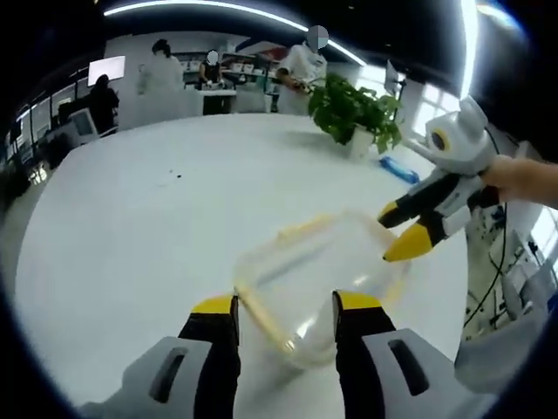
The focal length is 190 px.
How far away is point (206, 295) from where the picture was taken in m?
0.172

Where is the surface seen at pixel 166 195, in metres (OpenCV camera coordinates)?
(-0.213, -0.026, 0.283)

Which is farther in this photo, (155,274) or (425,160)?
(425,160)

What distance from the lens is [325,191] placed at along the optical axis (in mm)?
393

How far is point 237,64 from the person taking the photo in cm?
362.5

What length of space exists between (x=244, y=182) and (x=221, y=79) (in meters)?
3.946

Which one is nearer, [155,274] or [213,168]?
[155,274]

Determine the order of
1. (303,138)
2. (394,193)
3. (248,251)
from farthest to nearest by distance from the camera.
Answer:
(303,138) → (394,193) → (248,251)

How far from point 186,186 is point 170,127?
52.4 cm

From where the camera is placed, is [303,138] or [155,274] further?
[303,138]

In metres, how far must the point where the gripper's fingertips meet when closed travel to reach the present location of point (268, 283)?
0.057

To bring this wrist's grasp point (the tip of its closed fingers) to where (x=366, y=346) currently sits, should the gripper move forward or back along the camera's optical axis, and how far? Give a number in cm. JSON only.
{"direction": "back", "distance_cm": 7.5}

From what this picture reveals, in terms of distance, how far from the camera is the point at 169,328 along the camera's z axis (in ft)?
0.423

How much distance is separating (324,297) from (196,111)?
997mm

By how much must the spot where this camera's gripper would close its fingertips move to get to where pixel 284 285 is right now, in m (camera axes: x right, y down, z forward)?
(0.002, 0.025, 0.053)

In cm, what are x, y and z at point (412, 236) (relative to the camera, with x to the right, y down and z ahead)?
(11.7, 2.4, 13.9)

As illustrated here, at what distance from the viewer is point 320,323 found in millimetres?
154

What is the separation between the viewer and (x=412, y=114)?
3.225 metres

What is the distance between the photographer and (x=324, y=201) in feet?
1.190

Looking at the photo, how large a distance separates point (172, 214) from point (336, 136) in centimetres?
57.0

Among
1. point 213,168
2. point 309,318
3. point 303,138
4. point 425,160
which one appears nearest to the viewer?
point 309,318

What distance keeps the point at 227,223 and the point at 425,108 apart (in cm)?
500.9

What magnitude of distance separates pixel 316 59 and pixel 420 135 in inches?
145.90

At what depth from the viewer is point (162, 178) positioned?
319 millimetres

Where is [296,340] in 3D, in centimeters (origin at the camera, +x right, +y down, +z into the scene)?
(1.0, 11.8, 13.8)

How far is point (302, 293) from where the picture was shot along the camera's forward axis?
174 mm

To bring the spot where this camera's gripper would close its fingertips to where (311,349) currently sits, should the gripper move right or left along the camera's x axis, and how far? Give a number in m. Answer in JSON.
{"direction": "right", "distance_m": 0.027}
